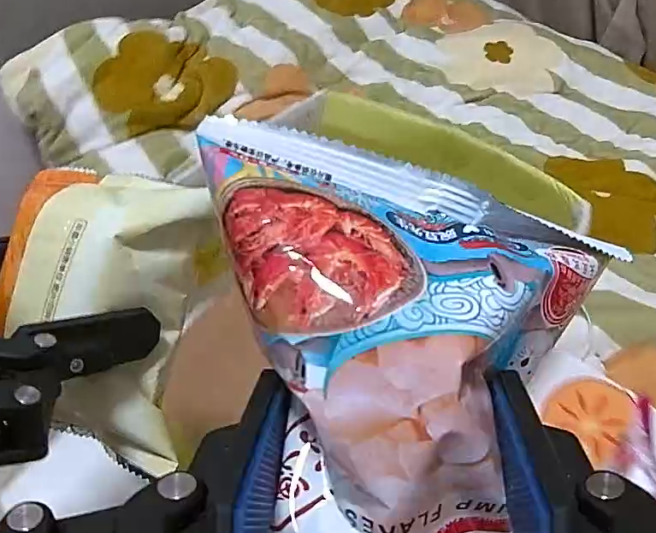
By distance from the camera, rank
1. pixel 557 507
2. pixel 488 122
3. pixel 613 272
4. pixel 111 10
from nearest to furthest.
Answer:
pixel 557 507 → pixel 613 272 → pixel 488 122 → pixel 111 10

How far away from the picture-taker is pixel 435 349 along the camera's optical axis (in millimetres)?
88

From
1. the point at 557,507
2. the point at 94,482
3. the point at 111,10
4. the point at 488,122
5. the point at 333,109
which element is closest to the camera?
the point at 557,507

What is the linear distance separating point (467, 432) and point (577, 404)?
259 mm

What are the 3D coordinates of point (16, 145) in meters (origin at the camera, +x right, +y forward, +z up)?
(-0.678, 0.968, 0.252)

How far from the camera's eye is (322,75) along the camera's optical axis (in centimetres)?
85.7

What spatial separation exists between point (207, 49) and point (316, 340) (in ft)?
2.887

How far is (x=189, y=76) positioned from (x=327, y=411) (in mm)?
831

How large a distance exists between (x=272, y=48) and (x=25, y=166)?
24.26 inches

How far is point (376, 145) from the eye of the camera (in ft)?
1.179

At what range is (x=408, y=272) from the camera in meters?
0.094

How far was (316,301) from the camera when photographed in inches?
3.63

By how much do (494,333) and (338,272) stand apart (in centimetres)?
3.0

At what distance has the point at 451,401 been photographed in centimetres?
8.5

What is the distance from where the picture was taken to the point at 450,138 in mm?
324

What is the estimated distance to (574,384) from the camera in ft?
1.011

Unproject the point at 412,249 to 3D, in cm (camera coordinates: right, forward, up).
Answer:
(1.5, 9.6, 0.3)

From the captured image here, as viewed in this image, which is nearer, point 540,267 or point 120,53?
point 540,267

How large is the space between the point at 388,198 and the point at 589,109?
32.36 inches

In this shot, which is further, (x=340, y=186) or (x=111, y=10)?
(x=111, y=10)

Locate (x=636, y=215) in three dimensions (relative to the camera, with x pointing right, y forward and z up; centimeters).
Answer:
(39.7, 59.3, 6.5)

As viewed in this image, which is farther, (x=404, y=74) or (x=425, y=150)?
(x=404, y=74)

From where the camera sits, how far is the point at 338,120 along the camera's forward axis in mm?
370
